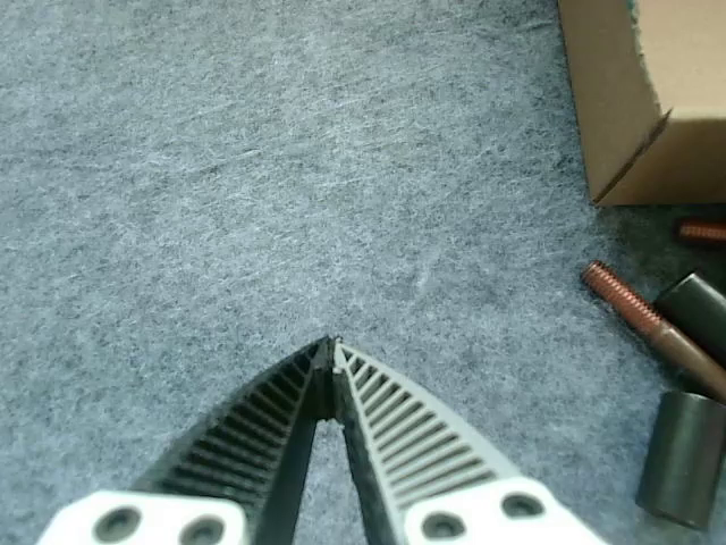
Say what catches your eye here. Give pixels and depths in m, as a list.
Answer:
- sleeve (686, 453): 0.140 m
- bolt (647, 323): 0.159 m

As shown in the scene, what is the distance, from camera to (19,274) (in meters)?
0.186

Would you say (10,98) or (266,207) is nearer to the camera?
(266,207)

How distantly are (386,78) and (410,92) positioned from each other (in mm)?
12

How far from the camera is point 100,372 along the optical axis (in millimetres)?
172

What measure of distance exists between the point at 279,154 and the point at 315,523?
0.128m

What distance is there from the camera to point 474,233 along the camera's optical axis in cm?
18.0

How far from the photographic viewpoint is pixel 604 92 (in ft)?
0.548

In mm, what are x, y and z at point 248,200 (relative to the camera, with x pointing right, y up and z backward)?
(-42, 26, -190)

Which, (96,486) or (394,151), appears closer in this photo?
(96,486)

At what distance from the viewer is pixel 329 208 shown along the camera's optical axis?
0.612ft

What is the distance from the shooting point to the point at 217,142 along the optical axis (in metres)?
0.199

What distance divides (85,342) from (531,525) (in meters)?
0.159

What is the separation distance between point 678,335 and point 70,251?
0.206 metres

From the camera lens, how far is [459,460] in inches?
3.42

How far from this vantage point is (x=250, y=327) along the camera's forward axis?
0.174 m

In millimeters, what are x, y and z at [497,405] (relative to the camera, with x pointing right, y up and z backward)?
(42, -42, -160)

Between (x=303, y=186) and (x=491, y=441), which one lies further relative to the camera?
(x=303, y=186)
